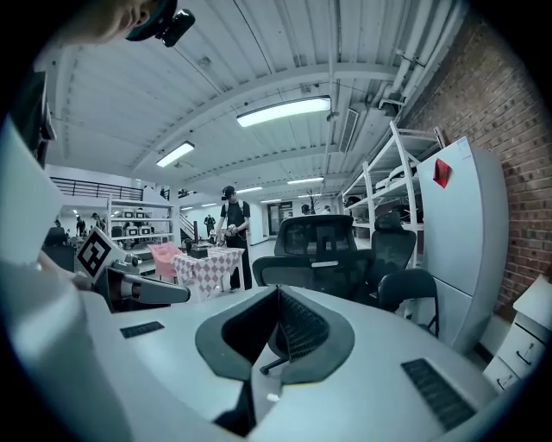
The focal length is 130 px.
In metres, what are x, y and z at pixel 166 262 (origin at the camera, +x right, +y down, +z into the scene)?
(-1.929, 0.700, 1.792)

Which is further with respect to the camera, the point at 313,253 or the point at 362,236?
the point at 362,236

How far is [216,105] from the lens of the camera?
4.139 ft

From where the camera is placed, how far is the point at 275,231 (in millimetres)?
4411

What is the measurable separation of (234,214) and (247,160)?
2019mm

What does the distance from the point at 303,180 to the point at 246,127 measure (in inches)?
96.40

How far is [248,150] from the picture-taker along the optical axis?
284.0 centimetres

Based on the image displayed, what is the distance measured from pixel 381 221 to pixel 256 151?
2.926m

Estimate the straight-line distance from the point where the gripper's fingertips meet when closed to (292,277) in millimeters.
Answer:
394

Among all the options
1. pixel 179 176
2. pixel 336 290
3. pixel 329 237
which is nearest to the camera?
pixel 329 237

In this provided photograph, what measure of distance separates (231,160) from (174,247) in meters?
2.543

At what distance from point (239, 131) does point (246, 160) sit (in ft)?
3.805

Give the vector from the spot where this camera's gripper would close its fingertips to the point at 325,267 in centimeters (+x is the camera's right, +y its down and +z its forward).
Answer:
(16.7, 10.2, 30.8)

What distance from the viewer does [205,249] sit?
134.9 centimetres

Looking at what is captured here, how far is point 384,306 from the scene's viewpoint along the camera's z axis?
543mm

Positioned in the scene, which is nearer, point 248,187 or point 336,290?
point 336,290

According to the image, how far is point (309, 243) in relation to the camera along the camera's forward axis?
452mm

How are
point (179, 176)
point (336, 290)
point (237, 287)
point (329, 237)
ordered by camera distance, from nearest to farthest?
point (329, 237), point (336, 290), point (237, 287), point (179, 176)

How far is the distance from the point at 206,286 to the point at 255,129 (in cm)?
260.8

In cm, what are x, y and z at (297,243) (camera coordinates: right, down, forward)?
(6.9, 8.0, 47.5)

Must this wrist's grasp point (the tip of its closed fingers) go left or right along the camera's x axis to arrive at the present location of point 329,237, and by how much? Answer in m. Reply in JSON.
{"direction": "right", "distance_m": 0.172}

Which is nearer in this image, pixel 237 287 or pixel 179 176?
pixel 237 287

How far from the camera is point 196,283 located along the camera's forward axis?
1.130m

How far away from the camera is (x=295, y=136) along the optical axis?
242.0 centimetres

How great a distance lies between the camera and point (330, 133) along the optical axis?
228.1 centimetres

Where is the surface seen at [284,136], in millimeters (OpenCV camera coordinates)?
(119, -1753, 2415)

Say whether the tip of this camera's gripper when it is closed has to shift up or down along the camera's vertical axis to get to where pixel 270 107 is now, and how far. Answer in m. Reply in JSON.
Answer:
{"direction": "up", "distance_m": 1.419}
